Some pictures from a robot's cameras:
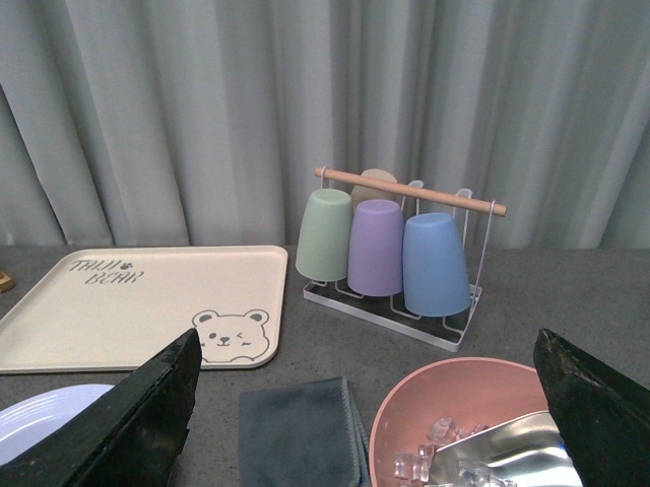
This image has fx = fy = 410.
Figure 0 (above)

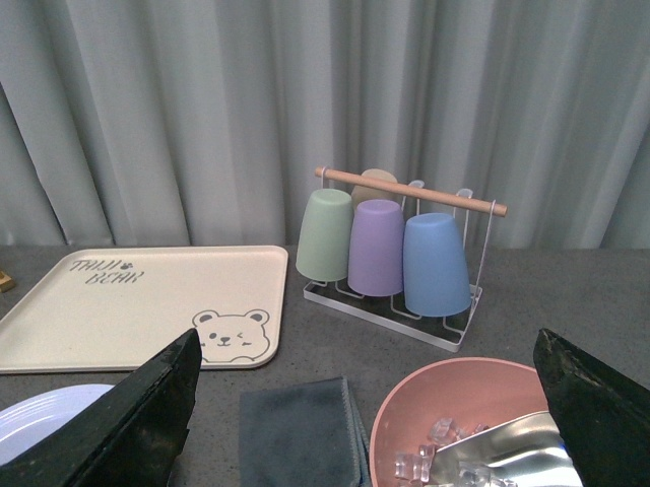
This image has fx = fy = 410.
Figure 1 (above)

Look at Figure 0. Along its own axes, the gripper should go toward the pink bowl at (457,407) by 114mm to the right and 244mm down.
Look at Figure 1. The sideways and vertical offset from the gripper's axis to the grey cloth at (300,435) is 34mm to the left and 289mm down.
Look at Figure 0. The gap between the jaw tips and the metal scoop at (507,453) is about 290mm.
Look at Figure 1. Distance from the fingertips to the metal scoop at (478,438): 285mm.
